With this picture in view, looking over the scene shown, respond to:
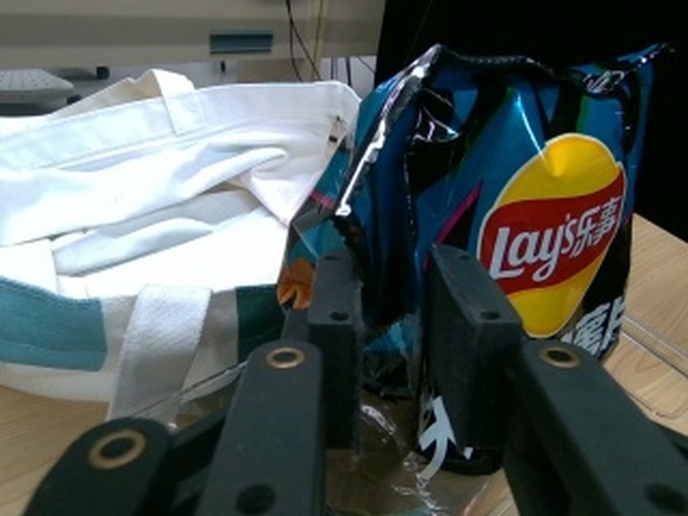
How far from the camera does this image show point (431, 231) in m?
0.116

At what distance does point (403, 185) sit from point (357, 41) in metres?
1.752

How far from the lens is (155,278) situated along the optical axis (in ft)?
1.029

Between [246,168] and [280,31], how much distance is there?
131.2cm

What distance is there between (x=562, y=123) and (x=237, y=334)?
0.446 feet

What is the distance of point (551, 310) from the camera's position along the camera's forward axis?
5.82 inches

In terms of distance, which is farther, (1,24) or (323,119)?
(1,24)

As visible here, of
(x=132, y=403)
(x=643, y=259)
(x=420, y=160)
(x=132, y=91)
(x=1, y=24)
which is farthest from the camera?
(x=1, y=24)

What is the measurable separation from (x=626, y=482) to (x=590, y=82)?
4.41 inches

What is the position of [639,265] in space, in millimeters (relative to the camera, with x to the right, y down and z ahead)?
(277, 7, 434)

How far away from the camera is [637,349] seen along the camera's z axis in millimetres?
344

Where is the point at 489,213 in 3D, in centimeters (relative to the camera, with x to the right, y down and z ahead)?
(3.8, -1.1, 12.1)

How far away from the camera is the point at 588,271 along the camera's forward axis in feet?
0.488

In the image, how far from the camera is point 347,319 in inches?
3.09

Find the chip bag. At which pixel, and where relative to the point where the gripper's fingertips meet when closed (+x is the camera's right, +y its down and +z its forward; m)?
(545, 216), offset (0.045, -0.019, 0.013)

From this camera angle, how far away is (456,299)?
8.4 cm

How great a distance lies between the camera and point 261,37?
1.469m

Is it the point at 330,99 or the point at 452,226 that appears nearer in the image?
the point at 452,226
